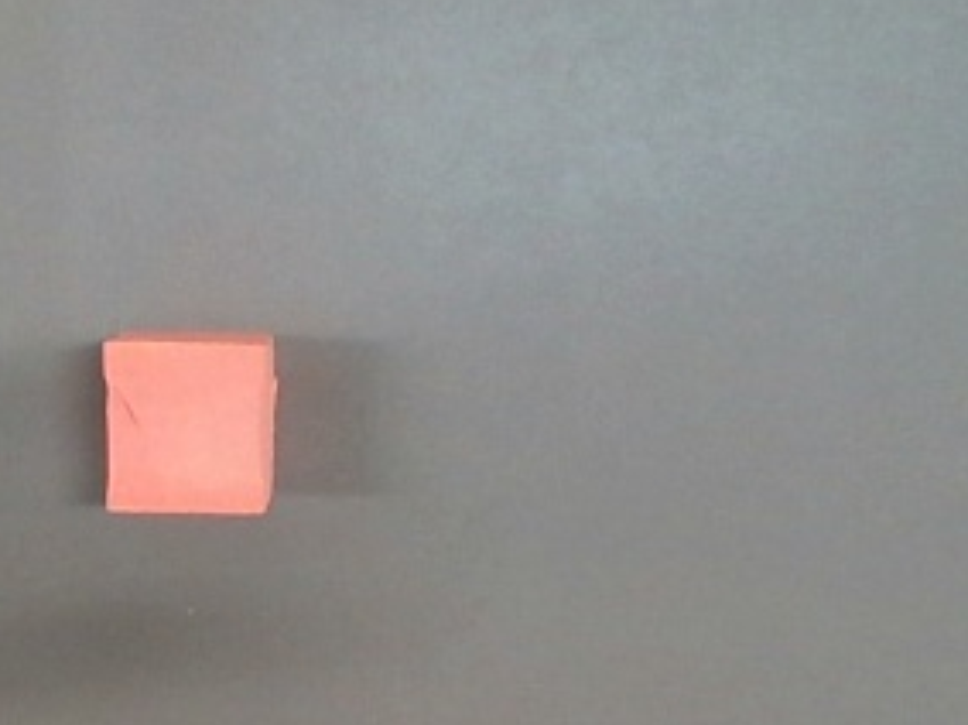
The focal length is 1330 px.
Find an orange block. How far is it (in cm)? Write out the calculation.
Position in the image: (186, 394)
Endpoints: (189, 333), (189, 511)
Apparent size = 511 - 333 = 178 px
Physical size ≈ 6.6 cm
Distance from the camera = focal length · physical size / apparent size = 1330 · 6.6 / 178 = 49.3 cm
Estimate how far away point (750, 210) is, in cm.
51.4
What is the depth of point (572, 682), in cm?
56.2
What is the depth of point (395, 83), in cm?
50.8
